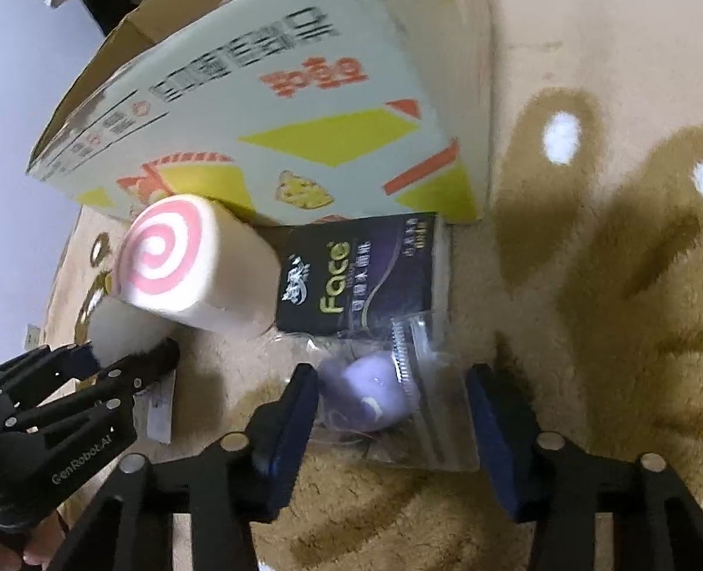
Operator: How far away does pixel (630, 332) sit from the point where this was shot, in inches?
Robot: approximately 3.7 inches
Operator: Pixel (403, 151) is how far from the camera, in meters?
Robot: approximately 0.094 meters
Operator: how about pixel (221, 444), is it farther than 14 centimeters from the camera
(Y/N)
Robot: N
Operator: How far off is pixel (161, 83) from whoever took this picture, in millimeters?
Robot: approximately 75 millimeters
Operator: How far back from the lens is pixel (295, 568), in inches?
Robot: approximately 5.1 inches
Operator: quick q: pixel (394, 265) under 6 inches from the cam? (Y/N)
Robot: Y
